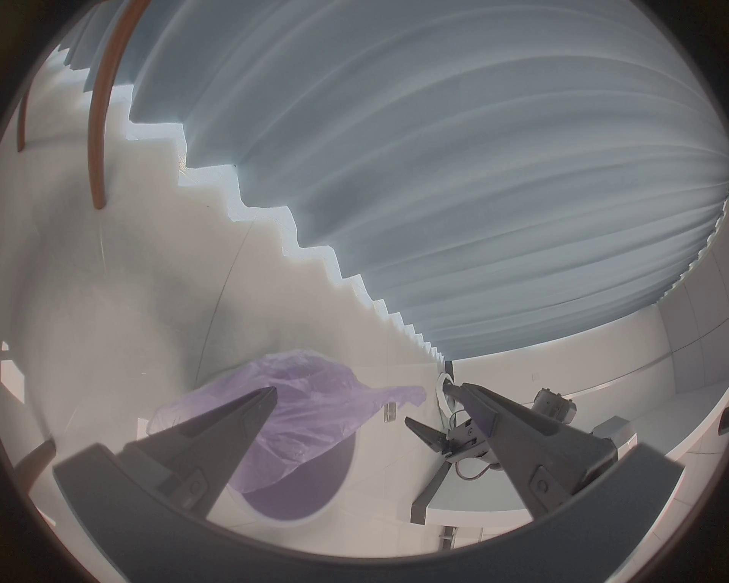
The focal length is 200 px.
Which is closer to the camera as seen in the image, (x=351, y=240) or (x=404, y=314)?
(x=351, y=240)

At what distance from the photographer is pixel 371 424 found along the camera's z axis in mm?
688

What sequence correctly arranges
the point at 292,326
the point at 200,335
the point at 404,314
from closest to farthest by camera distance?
1. the point at 200,335
2. the point at 292,326
3. the point at 404,314

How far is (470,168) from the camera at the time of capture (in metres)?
0.337

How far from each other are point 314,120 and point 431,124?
243 millimetres

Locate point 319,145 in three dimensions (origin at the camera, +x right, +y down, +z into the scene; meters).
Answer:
(-0.087, -0.284, 0.321)

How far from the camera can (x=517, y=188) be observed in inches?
16.23

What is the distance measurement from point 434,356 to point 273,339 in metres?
1.536

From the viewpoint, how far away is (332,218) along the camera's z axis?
0.506m

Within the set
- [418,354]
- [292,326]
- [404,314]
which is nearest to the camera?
[292,326]

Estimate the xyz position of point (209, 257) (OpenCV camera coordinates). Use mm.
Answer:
(-341, -75, 361)

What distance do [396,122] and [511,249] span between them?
53.7 cm

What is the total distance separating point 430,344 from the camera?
158.9 centimetres

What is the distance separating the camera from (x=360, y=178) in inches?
17.39

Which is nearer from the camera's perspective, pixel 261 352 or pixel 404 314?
pixel 261 352

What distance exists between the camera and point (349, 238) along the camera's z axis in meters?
0.650

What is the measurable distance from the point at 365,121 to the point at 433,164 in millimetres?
172

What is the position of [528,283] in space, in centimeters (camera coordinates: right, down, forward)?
(72.5, -3.6, 71.2)

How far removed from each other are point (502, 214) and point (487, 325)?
2.906 ft

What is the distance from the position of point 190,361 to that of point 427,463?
1.561 meters

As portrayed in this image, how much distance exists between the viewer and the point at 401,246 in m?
0.606

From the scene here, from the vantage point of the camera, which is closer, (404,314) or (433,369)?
(404,314)

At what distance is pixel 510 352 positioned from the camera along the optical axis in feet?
5.551
